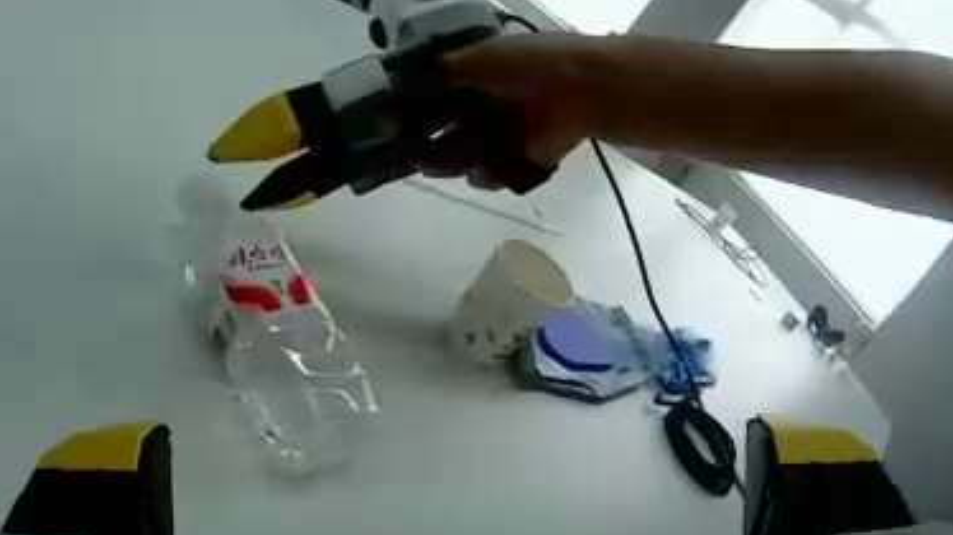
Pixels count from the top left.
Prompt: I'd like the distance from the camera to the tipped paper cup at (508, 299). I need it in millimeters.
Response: roughly 353mm

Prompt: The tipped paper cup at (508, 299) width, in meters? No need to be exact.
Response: roughly 0.05m

